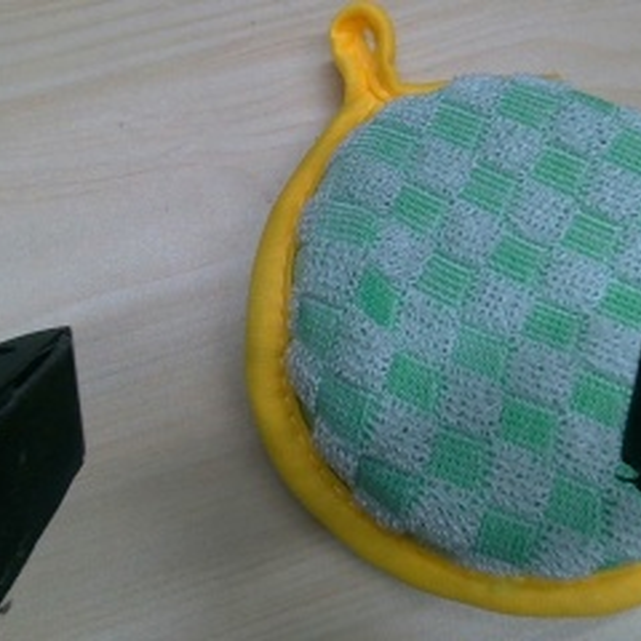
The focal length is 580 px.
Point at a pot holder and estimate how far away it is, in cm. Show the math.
Pixel: (519, 321)
Edges: (408, 579), (608, 101)
Size in pixels = √((608 − 408)² + (579 − 101)²) = 518 px
Physical size ≈ 11.2 cm
Depth = focal length × physical size ÷ size in pixels = 580 × 11.2 ÷ 518 = 12.5 cm
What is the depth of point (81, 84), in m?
0.15
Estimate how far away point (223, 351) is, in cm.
14.1
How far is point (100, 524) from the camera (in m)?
0.13
